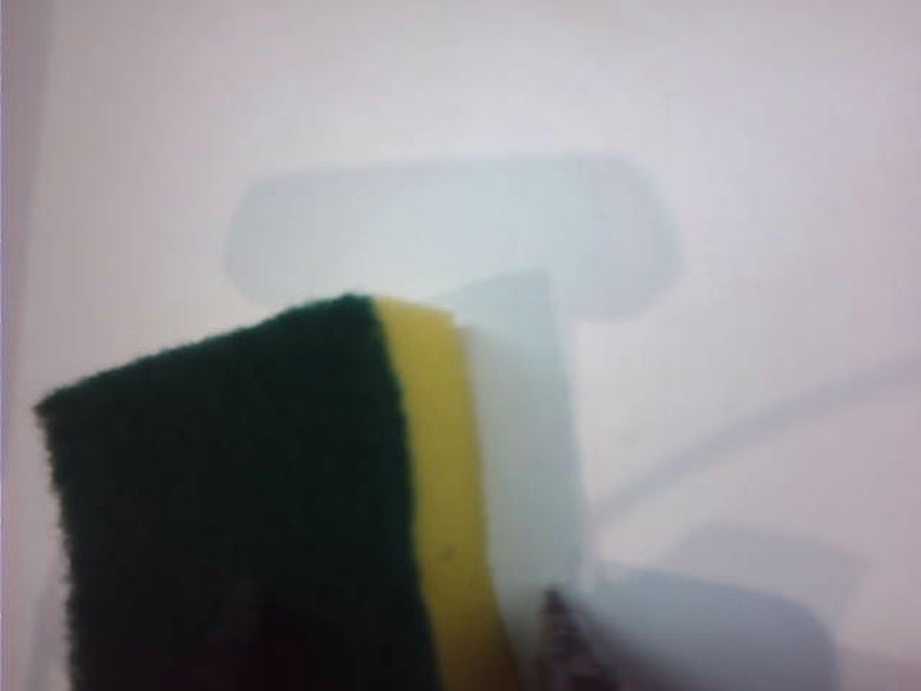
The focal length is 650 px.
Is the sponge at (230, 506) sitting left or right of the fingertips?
The sponge at (230, 506) is positioned to the gripper's left.

